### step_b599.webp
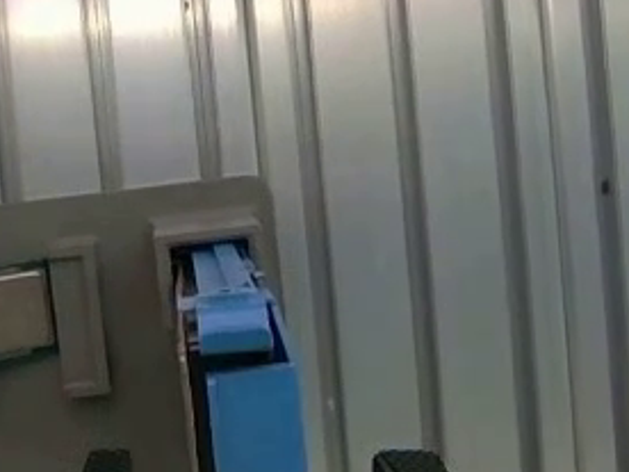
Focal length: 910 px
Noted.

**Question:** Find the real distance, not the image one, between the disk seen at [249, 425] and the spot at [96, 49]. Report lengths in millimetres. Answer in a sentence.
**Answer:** Measured point to point, the disk seen at [249, 425] and the spot at [96, 49] are 197 millimetres apart.

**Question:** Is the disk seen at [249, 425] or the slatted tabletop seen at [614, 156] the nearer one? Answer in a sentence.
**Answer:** Between the disk seen at [249, 425] and the slatted tabletop seen at [614, 156], the one more in the foreground is the disk.

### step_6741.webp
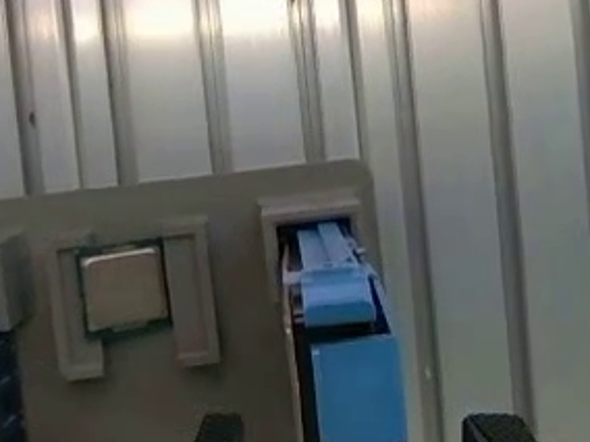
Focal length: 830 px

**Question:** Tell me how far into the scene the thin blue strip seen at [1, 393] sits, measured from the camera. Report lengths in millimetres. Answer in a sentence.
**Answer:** The distance between the lens and the thin blue strip seen at [1, 393] is 333 millimetres.

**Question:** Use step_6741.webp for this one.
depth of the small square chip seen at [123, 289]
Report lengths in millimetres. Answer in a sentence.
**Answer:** The small square chip seen at [123, 289] appears at a camera distance of 338 millimetres.

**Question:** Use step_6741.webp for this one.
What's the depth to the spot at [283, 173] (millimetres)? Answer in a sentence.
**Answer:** From the lens, the spot at [283, 173] is about 343 millimetres away.

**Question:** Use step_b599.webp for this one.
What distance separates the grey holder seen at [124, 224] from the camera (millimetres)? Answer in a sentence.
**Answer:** Along the camera's viewing axis, the grey holder seen at [124, 224] is 347 millimetres out.

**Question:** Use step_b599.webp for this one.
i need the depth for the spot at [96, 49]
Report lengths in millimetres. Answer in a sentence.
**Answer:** The range from the camera to the spot at [96, 49] is 350 millimetres.

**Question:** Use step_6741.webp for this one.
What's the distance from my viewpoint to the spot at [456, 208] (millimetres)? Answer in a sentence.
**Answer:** The camera is separated from the spot at [456, 208] by 355 millimetres.

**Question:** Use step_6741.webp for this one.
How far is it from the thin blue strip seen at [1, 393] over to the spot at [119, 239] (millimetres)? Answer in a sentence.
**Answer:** The segment joining the thin blue strip seen at [1, 393] and the spot at [119, 239] has a length of 75 millimetres.

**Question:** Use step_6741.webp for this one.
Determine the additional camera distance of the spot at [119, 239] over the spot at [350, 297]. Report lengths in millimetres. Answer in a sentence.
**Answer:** Measured from the camera, the spot at [119, 239] sits behind the spot at [350, 297] by 150 millimetres.

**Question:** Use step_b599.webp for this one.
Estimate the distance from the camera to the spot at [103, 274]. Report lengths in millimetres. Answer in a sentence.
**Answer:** From the lens, the spot at [103, 274] is about 348 millimetres away.

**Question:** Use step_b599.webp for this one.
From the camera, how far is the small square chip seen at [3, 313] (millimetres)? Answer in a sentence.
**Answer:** The z-distance from the camera to the small square chip seen at [3, 313] is 335 millimetres.

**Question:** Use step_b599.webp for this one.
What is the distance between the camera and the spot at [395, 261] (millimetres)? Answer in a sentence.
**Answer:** Looking through the camera, the spot at [395, 261] is about 376 millimetres away.

